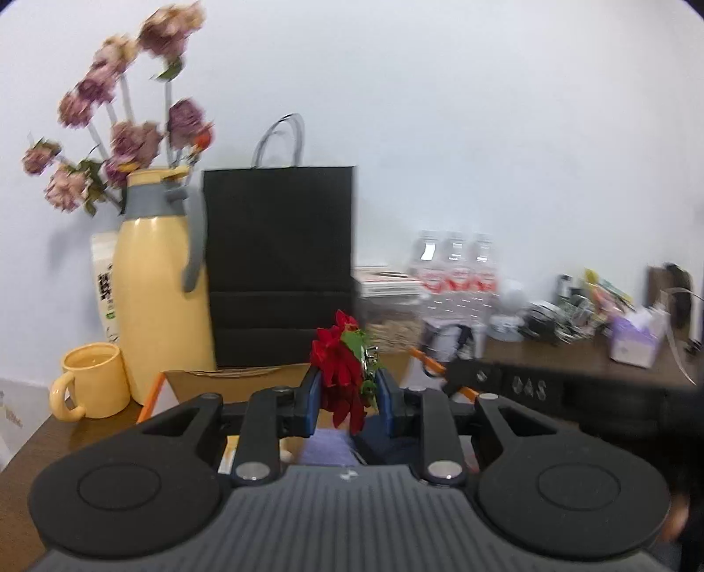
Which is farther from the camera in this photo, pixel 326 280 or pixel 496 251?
pixel 496 251

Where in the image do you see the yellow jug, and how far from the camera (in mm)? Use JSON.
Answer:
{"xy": [162, 286], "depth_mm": 349}

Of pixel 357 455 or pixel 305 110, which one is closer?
pixel 357 455

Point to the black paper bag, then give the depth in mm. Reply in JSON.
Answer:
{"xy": [279, 263], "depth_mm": 510}

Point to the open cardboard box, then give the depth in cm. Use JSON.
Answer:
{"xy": [229, 378], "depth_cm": 36.1}

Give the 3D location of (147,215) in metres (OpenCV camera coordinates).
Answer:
(-0.249, -0.096, 0.342)

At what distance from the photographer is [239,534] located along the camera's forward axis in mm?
41

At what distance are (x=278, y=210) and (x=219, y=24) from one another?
0.46m

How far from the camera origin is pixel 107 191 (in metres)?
0.41

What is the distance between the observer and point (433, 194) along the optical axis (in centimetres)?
63.2

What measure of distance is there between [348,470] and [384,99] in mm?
667

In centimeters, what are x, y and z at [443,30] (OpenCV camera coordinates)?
(21.0, -59.2, 54.0)

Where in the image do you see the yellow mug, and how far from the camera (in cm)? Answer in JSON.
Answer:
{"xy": [89, 378], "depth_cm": 30.9}

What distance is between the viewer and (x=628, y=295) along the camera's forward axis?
0.71 metres

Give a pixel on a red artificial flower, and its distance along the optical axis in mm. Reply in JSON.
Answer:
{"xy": [341, 365], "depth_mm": 128}

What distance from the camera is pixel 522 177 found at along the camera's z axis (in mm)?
648

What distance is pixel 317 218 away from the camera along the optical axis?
1.639ft

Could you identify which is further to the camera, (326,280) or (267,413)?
(326,280)

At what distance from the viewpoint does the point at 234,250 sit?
0.50 metres

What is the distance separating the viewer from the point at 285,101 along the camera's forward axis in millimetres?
547

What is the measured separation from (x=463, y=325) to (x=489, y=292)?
0.393 feet

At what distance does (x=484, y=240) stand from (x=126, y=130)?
669 mm
